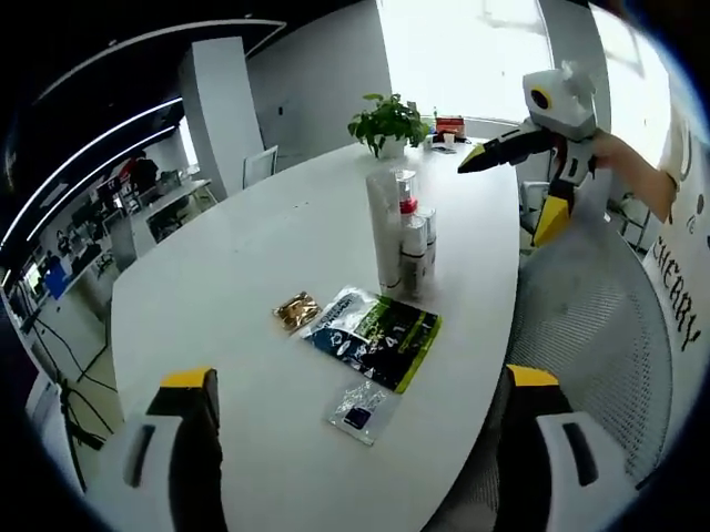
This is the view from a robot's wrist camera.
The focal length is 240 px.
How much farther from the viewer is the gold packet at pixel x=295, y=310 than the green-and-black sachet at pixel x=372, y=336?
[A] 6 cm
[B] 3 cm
[A] 6 cm

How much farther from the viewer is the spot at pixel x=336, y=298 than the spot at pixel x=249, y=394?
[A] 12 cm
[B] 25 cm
[A] 12 cm

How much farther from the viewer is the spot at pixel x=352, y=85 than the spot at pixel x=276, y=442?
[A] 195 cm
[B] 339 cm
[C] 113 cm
[A] 195 cm

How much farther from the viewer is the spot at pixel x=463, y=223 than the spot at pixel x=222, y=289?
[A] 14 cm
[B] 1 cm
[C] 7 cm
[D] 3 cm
[C] 7 cm

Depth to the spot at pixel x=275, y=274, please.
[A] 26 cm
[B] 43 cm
[B] 43 cm

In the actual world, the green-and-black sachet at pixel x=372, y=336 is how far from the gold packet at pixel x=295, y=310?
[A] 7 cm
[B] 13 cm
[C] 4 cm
[B] 13 cm

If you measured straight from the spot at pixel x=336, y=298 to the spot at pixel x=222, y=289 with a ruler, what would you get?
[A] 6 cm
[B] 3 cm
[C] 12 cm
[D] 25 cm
[D] 25 cm

